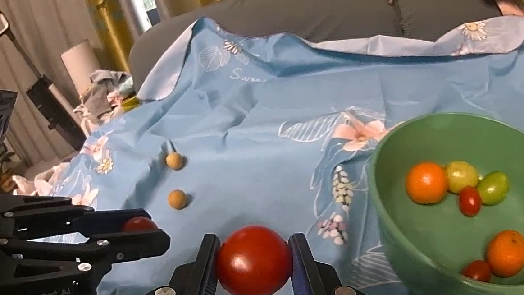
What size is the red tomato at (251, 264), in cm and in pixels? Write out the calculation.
True size ≈ 3.1 cm
Edge pixels: (226, 290), (280, 236)
Apparent size = √((280 − 226)² + (290 − 236)²) = 76 px
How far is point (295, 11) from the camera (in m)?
0.57
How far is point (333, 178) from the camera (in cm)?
28.3
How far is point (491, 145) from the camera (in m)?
0.22
